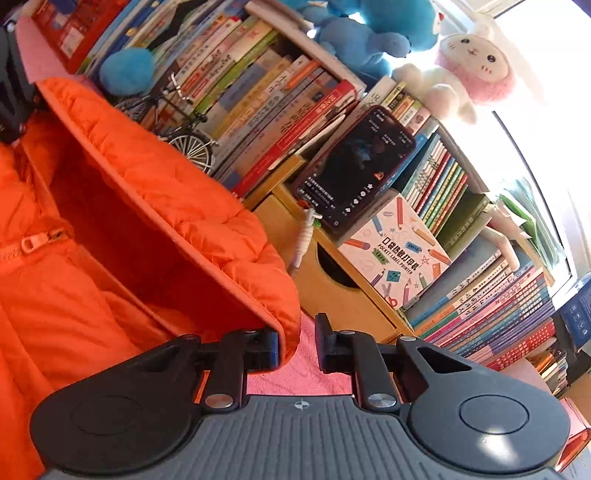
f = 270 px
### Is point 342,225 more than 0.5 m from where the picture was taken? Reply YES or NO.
NO

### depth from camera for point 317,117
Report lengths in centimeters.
about 26.9 cm

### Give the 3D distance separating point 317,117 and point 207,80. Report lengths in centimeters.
about 16.1 cm

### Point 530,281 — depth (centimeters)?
about 32.2 cm

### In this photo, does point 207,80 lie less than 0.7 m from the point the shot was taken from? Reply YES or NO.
YES

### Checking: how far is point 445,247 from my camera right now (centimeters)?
about 36.1 cm

